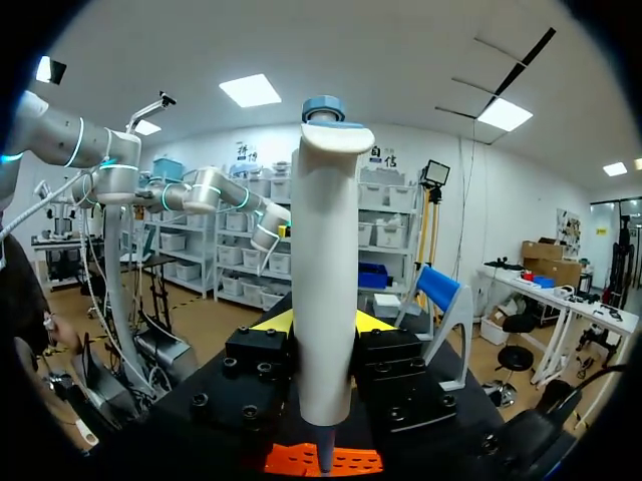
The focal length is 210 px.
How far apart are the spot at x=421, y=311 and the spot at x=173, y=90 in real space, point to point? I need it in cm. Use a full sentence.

The direct distance between the spot at x=421, y=311 and the spot at x=173, y=90 works out to 323.1 centimetres.

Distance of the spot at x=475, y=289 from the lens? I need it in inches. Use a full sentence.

From where the picture was taken, the spot at x=475, y=289 is about 95.0 inches away.

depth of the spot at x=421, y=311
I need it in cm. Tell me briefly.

The spot at x=421, y=311 sits 86.0 centimetres from the camera.

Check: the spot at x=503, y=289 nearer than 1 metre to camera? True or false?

False

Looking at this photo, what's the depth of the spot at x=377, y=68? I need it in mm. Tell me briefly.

The spot at x=377, y=68 is at a depth of 1492 millimetres.

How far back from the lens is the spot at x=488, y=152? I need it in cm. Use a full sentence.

The spot at x=488, y=152 appears at a camera distance of 236.8 centimetres.

